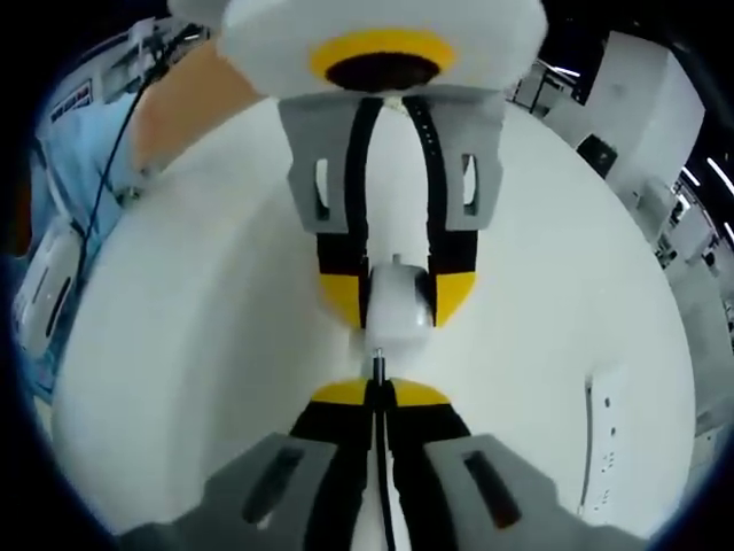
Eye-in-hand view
How far does pixel (x=545, y=211) lie from the point of view of this shot in mm?

285 mm

If I drew a straight line from pixel (x=229, y=451) to pixel (x=535, y=266), how long would it be in mm?

297 mm

Estimate depth: pixel (x=535, y=266). Use mm.

211 mm

pixel (x=273, y=285) vs pixel (x=229, y=451), which is further away

pixel (x=273, y=285)

